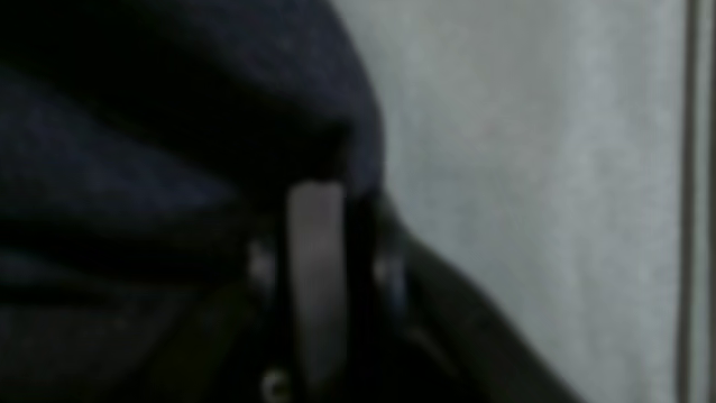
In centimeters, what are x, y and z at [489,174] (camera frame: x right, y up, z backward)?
(3.3, 0.6, -15.9)

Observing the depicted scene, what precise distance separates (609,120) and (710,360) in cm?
7.0

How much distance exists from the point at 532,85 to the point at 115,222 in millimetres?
107

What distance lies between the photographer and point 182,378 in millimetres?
72

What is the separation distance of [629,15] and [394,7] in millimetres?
63

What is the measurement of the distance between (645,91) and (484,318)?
0.371ft

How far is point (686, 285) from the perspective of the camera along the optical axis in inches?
6.42

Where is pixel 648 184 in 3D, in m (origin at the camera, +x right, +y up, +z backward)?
(0.076, 0.004, -0.165)

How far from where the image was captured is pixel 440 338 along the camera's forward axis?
79 mm

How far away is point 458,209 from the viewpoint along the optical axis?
157 mm

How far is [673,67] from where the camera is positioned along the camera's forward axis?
0.558 ft

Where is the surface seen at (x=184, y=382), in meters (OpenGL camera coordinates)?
(-0.021, -0.022, -0.071)

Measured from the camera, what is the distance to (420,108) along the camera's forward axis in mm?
158

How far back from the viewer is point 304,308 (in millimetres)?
96

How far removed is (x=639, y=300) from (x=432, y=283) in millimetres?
97

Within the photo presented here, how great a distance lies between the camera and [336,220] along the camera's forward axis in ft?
0.332

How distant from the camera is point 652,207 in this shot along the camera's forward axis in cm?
16.5

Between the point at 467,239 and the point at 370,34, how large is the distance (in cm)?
5.6
